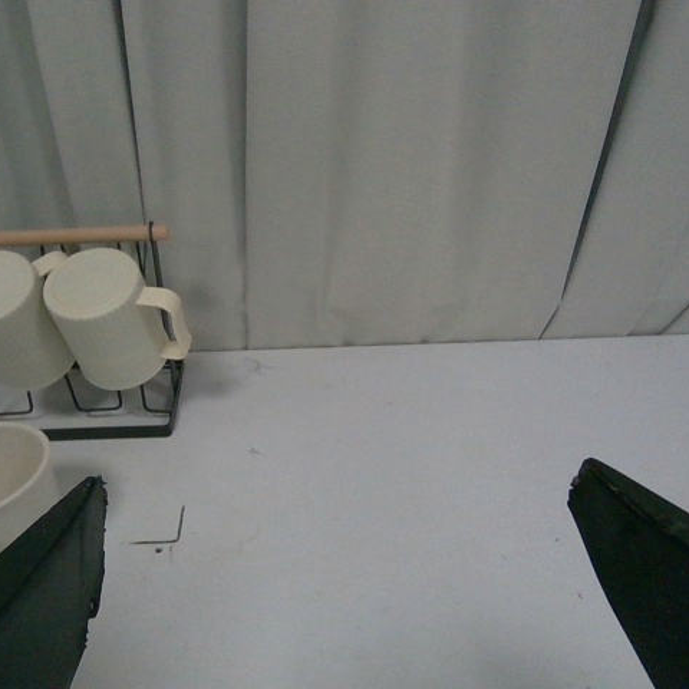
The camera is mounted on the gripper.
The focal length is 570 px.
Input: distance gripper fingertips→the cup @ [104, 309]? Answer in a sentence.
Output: The separation between the fingertips and the cup @ [104, 309] measures 35 cm.
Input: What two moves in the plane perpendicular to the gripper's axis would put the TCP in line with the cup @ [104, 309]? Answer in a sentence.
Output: Aligning the claw with the cup @ [104, 309] in the gripper's own frame takes 13 cm left and 11 cm down.
